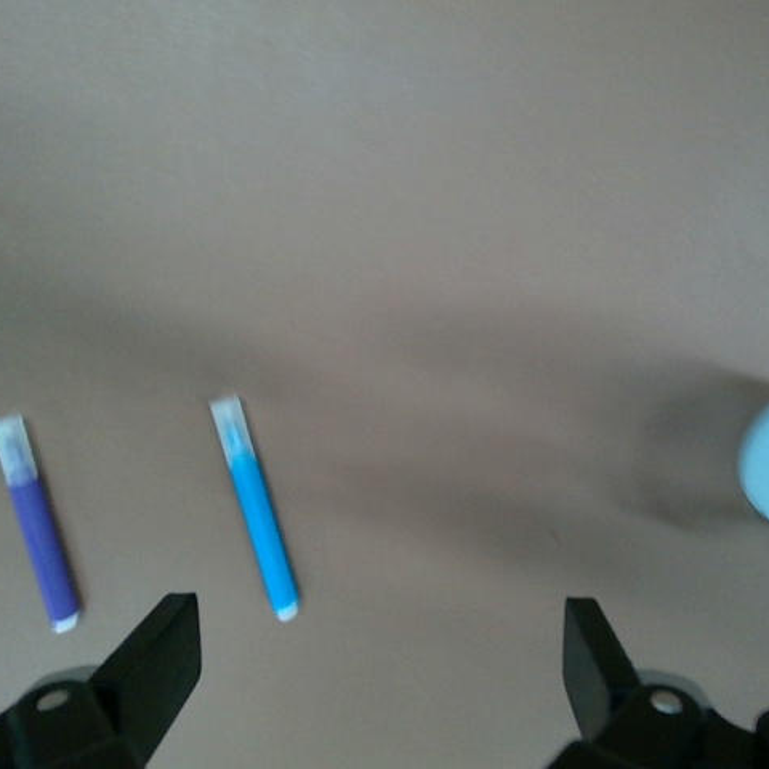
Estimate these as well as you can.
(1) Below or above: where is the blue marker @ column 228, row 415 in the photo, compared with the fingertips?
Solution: above
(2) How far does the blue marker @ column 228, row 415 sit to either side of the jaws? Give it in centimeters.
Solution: left 9.5 cm
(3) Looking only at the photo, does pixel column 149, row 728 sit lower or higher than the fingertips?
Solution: lower
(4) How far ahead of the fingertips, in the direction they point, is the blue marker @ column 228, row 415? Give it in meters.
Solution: roughly 0.171 m
